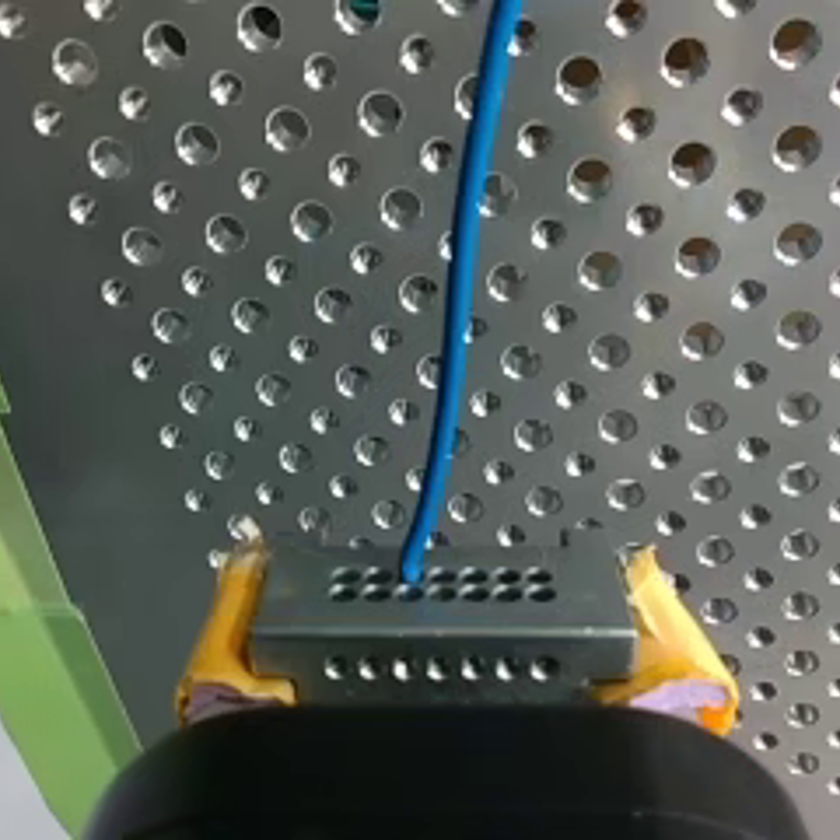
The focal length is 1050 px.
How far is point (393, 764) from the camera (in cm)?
7.7
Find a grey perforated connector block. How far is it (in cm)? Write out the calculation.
Pixel: (512, 631)
Edges: (257, 621), (631, 621)
Apparent span = 631 - 257 = 374 px
Physical span ≈ 4.0 cm
Depth = focal length * physical span / apparent span = 1050 * 4.0 / 374 = 11.2 cm
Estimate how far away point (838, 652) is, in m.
0.28
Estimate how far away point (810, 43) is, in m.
0.20
